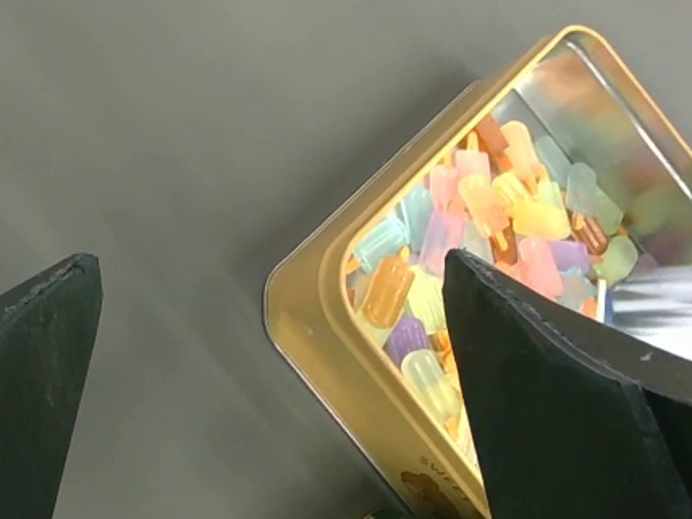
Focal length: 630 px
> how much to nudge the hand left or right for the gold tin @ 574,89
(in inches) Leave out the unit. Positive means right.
5.5
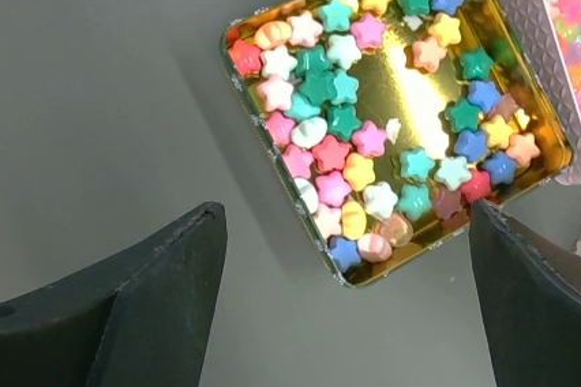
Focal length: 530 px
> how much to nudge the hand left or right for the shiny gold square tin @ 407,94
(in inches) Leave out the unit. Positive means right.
1.6
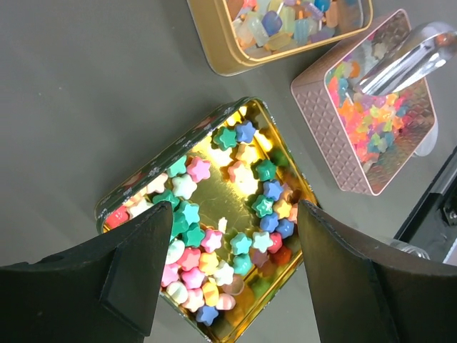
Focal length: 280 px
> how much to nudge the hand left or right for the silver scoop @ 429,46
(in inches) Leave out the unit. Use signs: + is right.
8.7
